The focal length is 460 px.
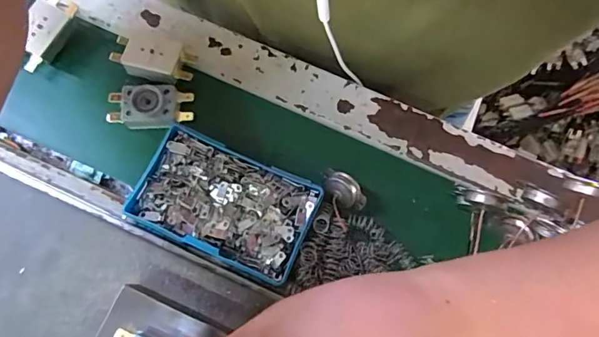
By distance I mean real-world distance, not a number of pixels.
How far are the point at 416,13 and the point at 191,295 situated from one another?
0.783 ft

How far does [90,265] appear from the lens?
28.6 cm

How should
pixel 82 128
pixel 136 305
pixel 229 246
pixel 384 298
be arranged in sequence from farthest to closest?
pixel 82 128
pixel 229 246
pixel 136 305
pixel 384 298

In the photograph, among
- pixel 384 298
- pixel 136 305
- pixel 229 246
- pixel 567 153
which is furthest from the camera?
pixel 567 153

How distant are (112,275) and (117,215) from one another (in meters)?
0.05

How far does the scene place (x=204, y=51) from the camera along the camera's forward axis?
35.5 cm

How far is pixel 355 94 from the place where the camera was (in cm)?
35.1

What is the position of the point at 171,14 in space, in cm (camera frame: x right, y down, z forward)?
(-10.1, -12.0, 36.4)

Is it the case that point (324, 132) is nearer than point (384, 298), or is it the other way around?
point (384, 298)

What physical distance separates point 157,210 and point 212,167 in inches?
1.81

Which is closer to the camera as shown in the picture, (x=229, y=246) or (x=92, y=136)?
(x=229, y=246)

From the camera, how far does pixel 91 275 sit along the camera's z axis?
0.936 feet

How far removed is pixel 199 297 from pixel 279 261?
0.05m

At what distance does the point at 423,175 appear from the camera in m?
0.34

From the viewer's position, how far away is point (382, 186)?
1.117ft

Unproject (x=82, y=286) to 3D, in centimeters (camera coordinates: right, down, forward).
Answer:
(-13.2, 7.2, 28.3)

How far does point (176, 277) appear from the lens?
0.938 feet

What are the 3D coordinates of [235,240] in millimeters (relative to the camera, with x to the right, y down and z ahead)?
(-43, 48, 310)

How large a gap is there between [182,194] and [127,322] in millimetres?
90

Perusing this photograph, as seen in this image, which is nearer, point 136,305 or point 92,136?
point 136,305

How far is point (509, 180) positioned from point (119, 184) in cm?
28.8

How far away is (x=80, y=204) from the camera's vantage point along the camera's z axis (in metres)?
0.32

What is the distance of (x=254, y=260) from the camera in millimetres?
304
